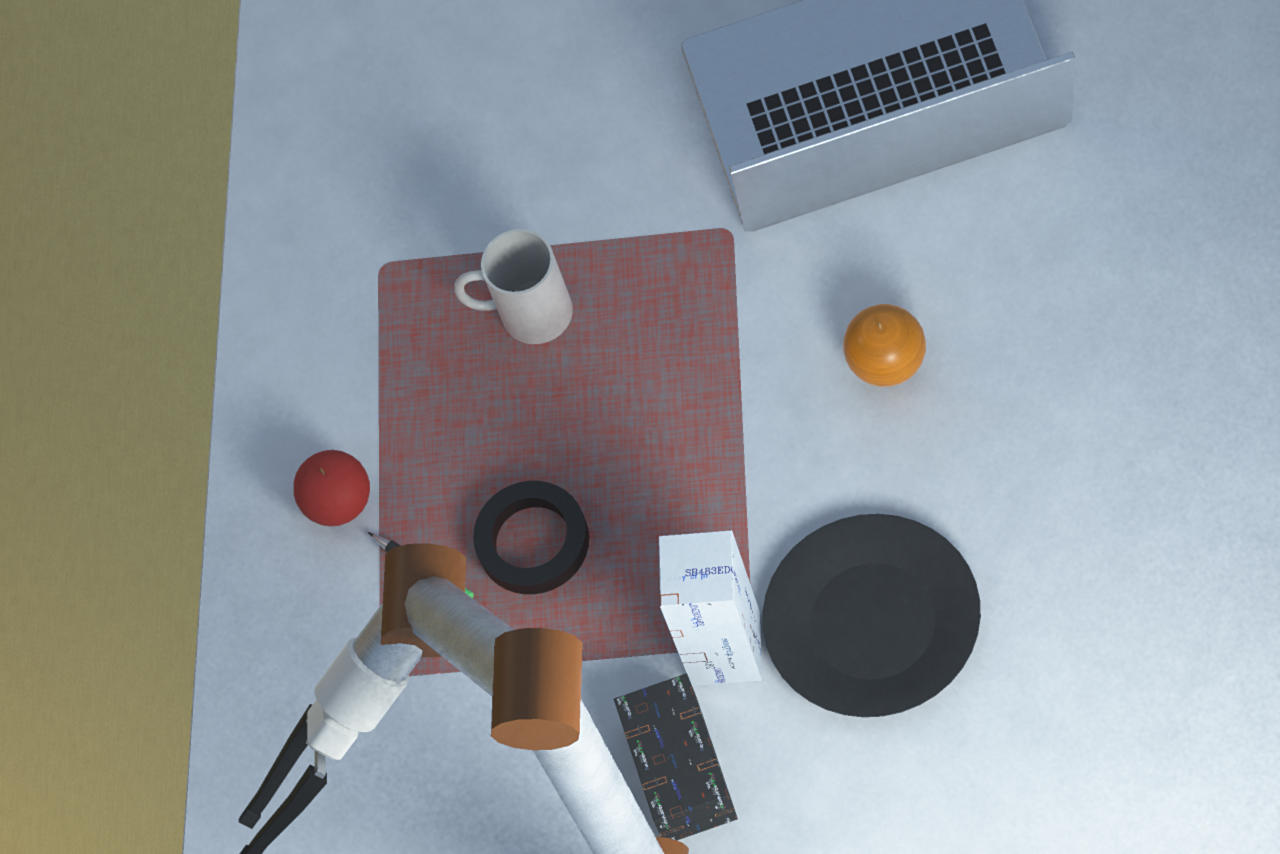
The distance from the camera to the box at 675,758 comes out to 12 feet.
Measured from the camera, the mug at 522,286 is 14 feet away.
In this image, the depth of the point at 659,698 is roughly 13 feet.
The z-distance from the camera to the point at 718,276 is 13 feet.
